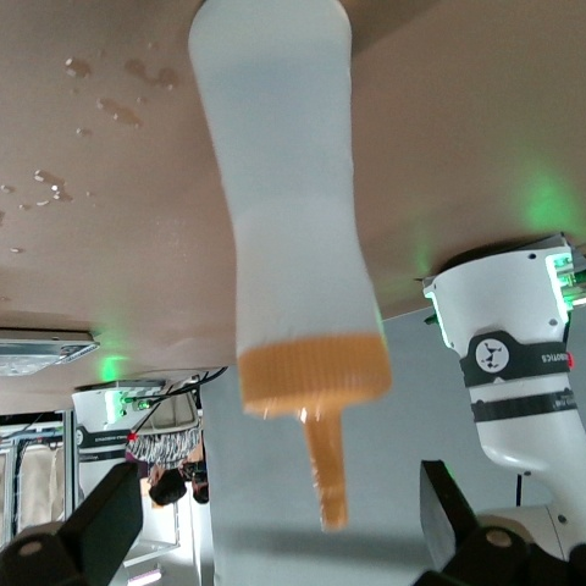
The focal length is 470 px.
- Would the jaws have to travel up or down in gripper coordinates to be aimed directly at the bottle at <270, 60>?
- up
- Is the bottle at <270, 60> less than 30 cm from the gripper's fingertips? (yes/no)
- yes
